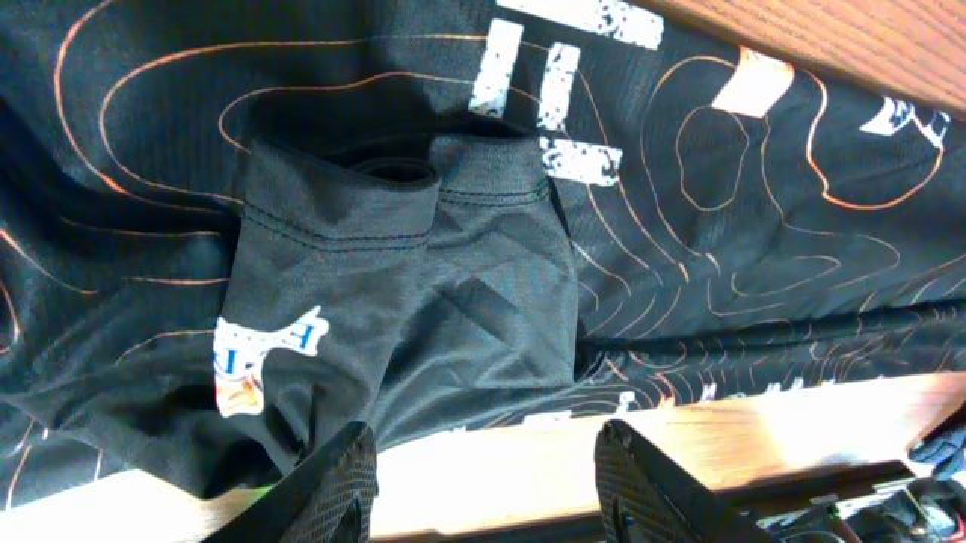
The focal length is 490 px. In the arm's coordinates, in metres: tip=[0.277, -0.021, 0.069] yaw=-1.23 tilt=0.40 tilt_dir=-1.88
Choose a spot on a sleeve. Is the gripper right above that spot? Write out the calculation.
Sleeve: at (408, 285)
Where the gripper would land: (418, 267)
Error right in the picture ≈ -0.003 m
Error up in the picture ≈ -0.011 m
Picture right, in the arm's axes = (cos(yaw), sin(yaw)) = (cos(-1.23), sin(-1.23)) = (0.334, -0.942)
Picture up, in the arm's axes = (-sin(yaw), cos(yaw)) = (0.942, 0.334)
Move = error right × picture right + error up × picture up = -0.003 × (0.334, -0.942) + (-0.011) × (0.942, 0.334) = (-0.011, -0.001) m
Target = tip + move = (0.277, -0.021) + (-0.011, -0.001) = (0.266, -0.022) m
Length of the move = √((-0.011)² + (-0.001)²) = 0.011 m
Lined up (within 0.02 m)? 0.011 < 0.02, so yes
